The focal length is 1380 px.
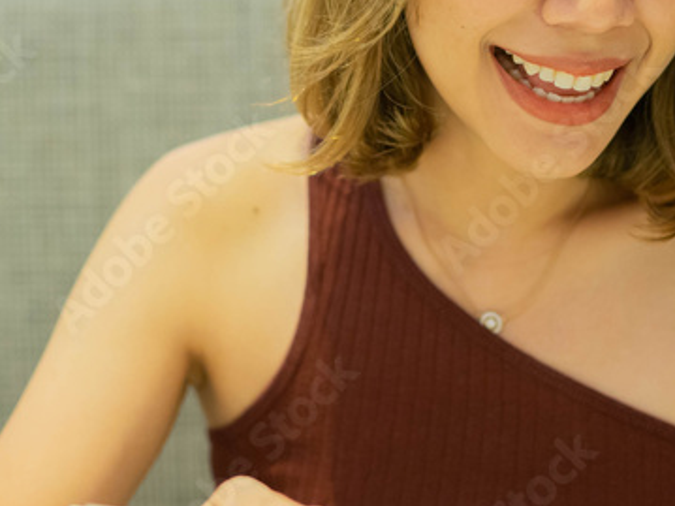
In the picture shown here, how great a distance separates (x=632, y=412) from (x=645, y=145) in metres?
0.24

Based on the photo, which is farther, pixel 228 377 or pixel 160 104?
pixel 160 104

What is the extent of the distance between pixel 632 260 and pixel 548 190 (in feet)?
0.32

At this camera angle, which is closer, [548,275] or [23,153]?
[548,275]

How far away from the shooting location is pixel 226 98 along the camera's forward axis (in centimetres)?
161

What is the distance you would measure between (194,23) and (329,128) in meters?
0.43

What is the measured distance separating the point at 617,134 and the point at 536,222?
108mm

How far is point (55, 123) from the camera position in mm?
1609

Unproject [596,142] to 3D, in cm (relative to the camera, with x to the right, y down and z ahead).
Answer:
(20, -9, 106)

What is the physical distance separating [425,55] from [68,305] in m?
0.39

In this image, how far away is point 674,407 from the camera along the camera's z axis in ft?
3.83

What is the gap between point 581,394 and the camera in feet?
3.80

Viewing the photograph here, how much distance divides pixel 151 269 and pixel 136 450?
6.3 inches

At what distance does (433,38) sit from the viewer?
1097 mm

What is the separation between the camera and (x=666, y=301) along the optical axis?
3.96ft

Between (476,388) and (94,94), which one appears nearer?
(476,388)

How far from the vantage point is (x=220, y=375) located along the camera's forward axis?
1258mm

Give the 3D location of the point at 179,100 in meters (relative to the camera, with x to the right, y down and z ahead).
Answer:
(-0.18, -0.18, 1.61)

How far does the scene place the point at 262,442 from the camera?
1.23 metres

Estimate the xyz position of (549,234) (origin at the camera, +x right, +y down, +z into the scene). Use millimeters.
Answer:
(194, -17, 1262)

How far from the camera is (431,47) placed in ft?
3.63
